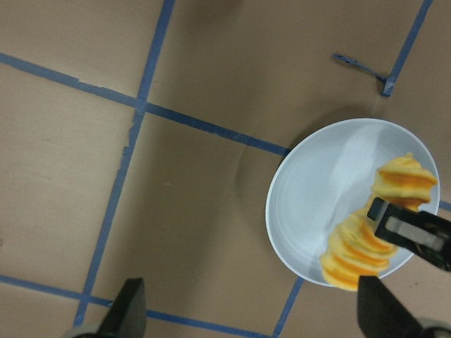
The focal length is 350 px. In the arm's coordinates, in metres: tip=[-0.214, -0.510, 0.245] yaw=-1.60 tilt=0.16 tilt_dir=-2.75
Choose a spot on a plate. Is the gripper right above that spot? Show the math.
Plate: pixel (322, 182)
Spot straight below the gripper: (217, 153)
Error right in the picture: about 0.126 m
Error up in the picture: about -0.037 m
Picture right, in the arm's axes = (cos(yaw), sin(yaw)) = (cos(-1.60), sin(-1.60)) = (-0.029, -1.000)
Picture up, in the arm's axes = (-sin(yaw), cos(yaw)) = (1.000, -0.029)
Move = error right * picture right + error up * picture up = 0.126 * (-0.029, -1.000) + (-0.037) * (1.000, -0.029) = (-0.041, -0.125) m
Target = tip + move = (-0.214, -0.510) + (-0.041, -0.125) = (-0.255, -0.635) m
Length of the move = sqrt((-0.041)^2 + (-0.125)^2) = 0.132 m
Lined up (within 0.02 m)? 0.132 >= 0.02, so no
